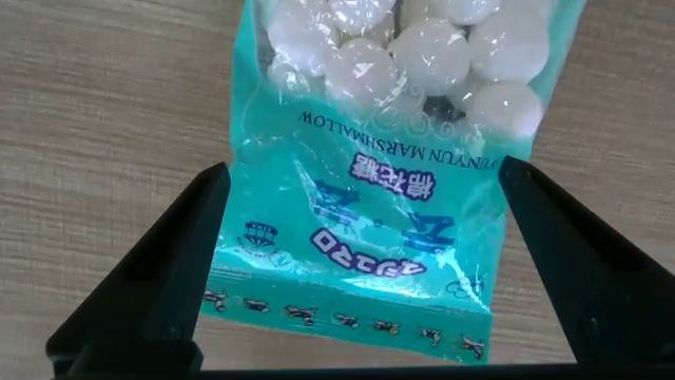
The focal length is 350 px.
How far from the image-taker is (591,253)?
0.083 meters

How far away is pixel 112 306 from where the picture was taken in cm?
6.9

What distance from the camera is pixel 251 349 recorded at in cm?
18.5

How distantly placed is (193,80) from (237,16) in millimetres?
36

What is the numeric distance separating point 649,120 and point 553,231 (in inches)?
5.06

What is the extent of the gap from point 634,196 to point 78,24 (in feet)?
0.929

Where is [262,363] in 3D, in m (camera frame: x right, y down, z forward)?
(-0.041, 0.096, 0.188)

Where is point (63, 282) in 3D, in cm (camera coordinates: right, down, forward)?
(-14.1, 4.8, 17.7)

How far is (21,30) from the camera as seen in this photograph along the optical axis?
0.500 feet

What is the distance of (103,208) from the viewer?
169 mm

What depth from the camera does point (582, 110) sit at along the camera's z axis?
16.8cm

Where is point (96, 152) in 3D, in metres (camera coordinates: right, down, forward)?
(-0.115, -0.018, 0.164)

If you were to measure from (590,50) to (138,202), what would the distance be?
9.12 inches

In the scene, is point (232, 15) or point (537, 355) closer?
point (232, 15)

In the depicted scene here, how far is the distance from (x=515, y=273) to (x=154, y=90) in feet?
0.669

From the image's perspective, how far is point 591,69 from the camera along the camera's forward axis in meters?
0.165

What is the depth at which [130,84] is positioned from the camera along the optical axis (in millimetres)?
158

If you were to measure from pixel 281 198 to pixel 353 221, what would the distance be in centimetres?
3.1

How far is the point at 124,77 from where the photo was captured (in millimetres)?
158
